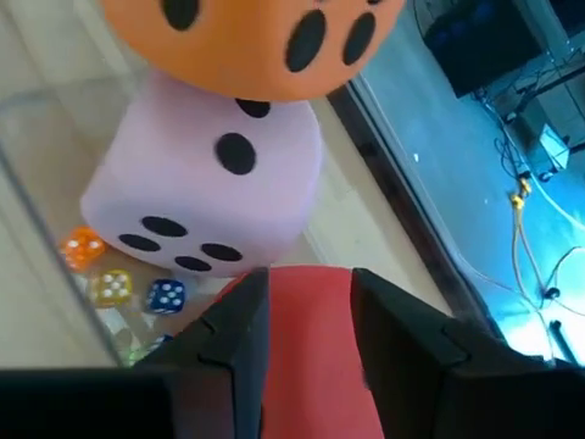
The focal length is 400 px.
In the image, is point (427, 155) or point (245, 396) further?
point (427, 155)

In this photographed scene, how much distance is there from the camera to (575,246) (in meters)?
2.647

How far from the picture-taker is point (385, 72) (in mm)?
1929

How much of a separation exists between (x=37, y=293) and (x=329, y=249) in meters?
0.172

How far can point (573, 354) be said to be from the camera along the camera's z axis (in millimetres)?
2181

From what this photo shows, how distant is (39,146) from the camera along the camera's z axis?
0.178 m

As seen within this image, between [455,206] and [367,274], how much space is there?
6.549ft

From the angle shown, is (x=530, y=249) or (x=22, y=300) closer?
(x=22, y=300)

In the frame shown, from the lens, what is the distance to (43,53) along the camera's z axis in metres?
0.192

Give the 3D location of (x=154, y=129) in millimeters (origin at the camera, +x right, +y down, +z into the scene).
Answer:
(-45, -29, 126)

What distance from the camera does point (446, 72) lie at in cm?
230.4

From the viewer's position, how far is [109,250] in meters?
0.184

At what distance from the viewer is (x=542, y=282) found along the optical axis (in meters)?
2.215

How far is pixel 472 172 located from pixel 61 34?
2.232 m

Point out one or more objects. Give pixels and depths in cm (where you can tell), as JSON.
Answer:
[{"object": "pale pink die", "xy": [209, 183], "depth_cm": 13.1}, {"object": "red die", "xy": [310, 354]}]

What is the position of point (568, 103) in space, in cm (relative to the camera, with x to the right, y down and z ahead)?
(201.8, -85.2, 294.3)

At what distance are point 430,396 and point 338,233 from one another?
217 millimetres

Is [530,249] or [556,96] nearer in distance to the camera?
[530,249]
